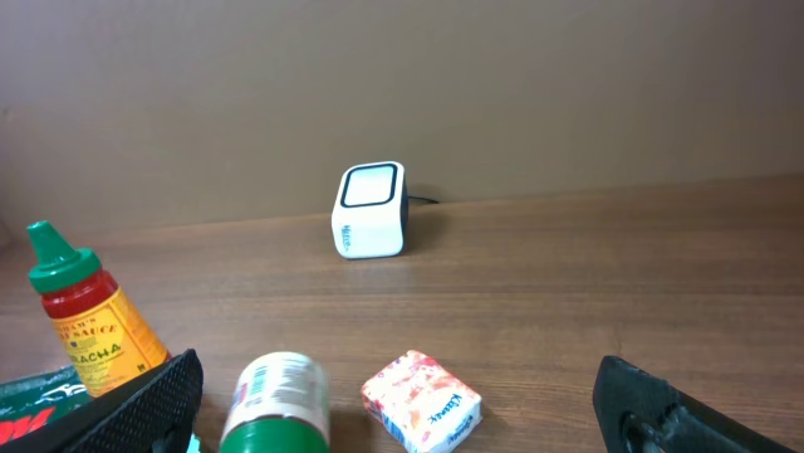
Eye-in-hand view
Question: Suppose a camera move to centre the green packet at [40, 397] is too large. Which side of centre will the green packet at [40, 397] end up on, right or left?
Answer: right

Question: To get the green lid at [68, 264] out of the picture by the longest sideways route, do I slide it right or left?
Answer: right

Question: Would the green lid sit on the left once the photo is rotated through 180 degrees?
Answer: no

